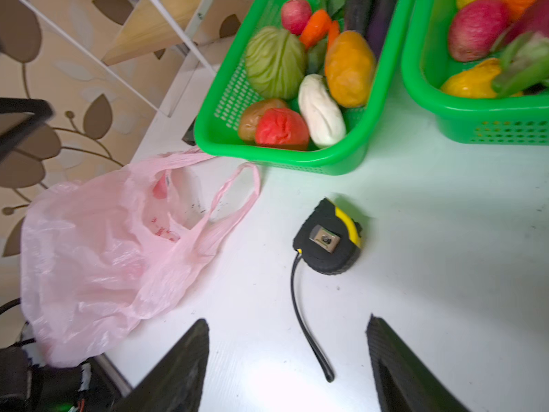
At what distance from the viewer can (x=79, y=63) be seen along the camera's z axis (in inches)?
22.78

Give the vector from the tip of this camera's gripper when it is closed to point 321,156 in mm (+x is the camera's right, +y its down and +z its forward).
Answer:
(40, -92, 119)

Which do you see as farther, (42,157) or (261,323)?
(42,157)

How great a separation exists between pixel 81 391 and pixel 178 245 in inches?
10.51

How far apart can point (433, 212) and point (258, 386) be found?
0.266 m

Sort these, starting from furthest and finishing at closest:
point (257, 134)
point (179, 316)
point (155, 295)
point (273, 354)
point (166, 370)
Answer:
point (179, 316)
point (155, 295)
point (257, 134)
point (273, 354)
point (166, 370)

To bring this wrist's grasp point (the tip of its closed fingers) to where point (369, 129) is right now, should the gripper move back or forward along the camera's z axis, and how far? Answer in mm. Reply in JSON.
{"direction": "forward", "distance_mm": 105}

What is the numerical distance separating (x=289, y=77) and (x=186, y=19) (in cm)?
16.1

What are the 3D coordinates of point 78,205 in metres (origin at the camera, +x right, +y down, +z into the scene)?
(-0.322, -0.002, 0.403)

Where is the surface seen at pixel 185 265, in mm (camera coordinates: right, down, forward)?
(-125, 79, 341)

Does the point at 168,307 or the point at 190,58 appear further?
the point at 190,58

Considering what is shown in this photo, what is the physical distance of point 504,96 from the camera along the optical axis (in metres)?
0.154

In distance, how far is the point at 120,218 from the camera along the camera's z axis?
426 millimetres

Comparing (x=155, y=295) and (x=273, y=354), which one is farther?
(x=155, y=295)

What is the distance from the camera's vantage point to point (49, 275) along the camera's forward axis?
0.366 m

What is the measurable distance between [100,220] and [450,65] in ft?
1.825

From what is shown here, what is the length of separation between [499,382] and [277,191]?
291 mm

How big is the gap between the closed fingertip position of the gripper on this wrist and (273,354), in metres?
0.210

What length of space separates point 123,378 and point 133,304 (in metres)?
0.124

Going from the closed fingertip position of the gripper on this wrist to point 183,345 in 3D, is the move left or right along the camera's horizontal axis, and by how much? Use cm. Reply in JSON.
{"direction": "left", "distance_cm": 3.5}

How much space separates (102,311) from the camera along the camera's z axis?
364mm

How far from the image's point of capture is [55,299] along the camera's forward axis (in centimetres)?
36.4

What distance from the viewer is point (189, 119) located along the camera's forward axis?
561 mm

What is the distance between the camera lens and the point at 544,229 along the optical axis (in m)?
0.188

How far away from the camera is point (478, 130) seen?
201 millimetres

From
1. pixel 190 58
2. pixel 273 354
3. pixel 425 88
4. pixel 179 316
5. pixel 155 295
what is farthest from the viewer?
pixel 190 58

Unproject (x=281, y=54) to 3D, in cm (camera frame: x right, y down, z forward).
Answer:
(1.1, -20.5, 32.8)
